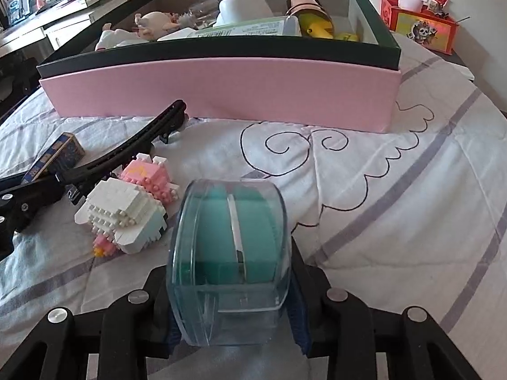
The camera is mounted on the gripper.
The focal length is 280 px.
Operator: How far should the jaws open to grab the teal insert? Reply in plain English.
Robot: Edge to edge, the teal insert spans 1.5 inches.
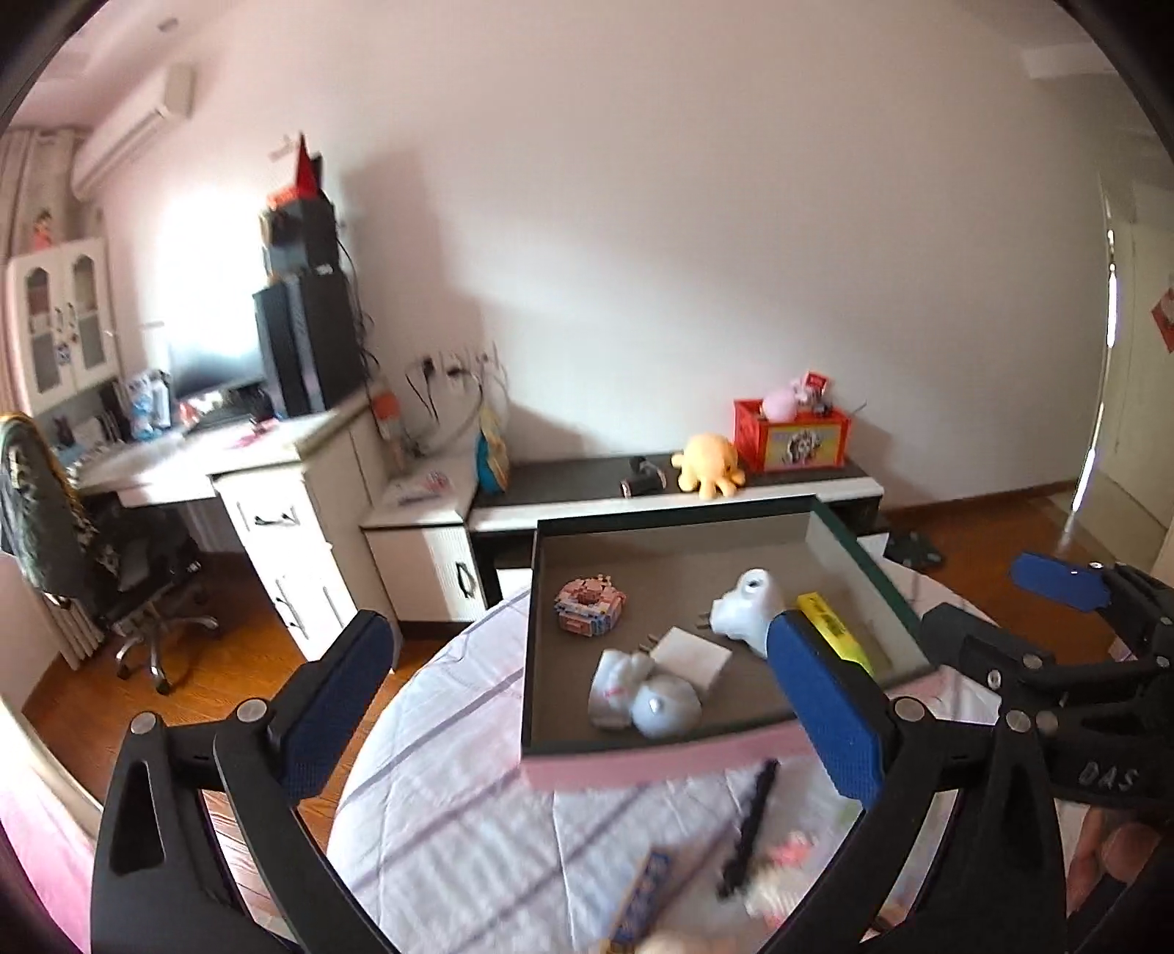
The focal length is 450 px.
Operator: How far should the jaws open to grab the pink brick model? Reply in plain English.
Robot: Edge to edge, the pink brick model spans 2.2 inches.
